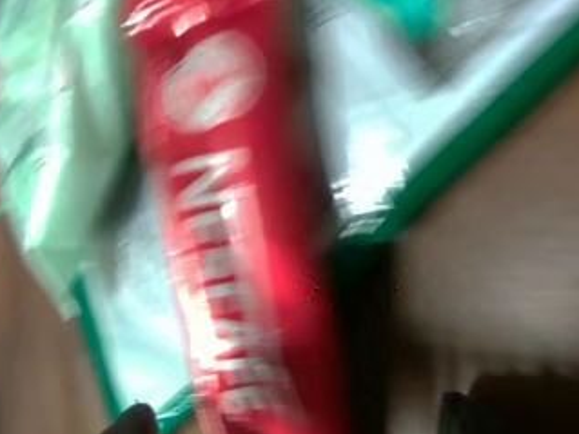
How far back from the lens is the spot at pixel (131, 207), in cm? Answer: 14.5 centimetres
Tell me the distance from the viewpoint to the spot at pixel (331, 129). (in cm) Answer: 10.2 centimetres
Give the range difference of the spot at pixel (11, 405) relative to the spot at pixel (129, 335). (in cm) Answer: 9.0 centimetres
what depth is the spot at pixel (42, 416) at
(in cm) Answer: 21.5 centimetres
